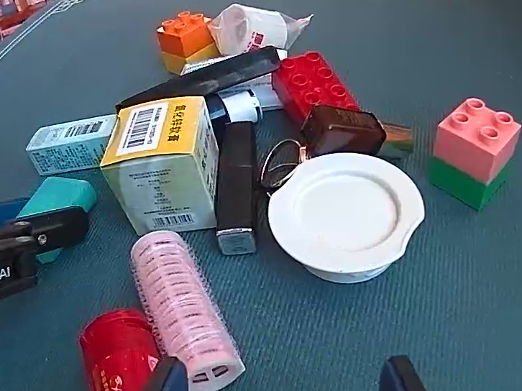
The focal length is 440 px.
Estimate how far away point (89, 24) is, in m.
0.432
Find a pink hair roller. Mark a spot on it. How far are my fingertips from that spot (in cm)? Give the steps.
Where the fingertips would meet: at (286, 376), depth ≈ 12.9 cm
Pink hair roller: at (184, 315), depth ≈ 16.1 cm
Ahead = object depth - fingertip depth = 16.1 - 12.9 = 3.2 cm
Right of the fingertips ≈ -3.8 cm
Down from the fingertips ≈ -1.4 cm
Straight-line distance = √(ahead² + right² + down²) = √(3.2² + (-3.8)² + (-1.4)²) = 5.2 cm
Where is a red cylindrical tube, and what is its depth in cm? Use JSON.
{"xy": [120, 354], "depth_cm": 14.9}
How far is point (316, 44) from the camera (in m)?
0.323
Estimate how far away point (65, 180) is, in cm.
22.6
